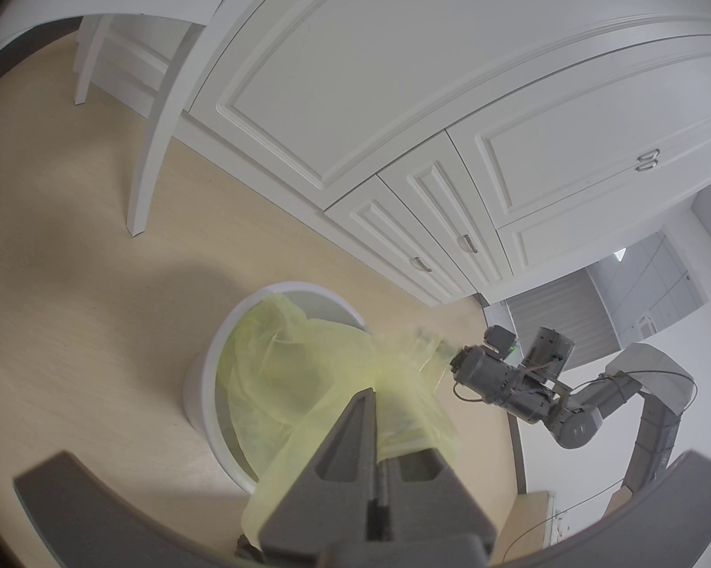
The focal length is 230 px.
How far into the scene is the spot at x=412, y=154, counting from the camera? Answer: About 17.5 inches.
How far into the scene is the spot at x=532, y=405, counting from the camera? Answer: About 8.8 inches.
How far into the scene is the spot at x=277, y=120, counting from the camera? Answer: About 15.1 inches.
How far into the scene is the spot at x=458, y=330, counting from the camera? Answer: About 56.0 inches.
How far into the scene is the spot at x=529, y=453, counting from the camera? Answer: About 56.1 inches.
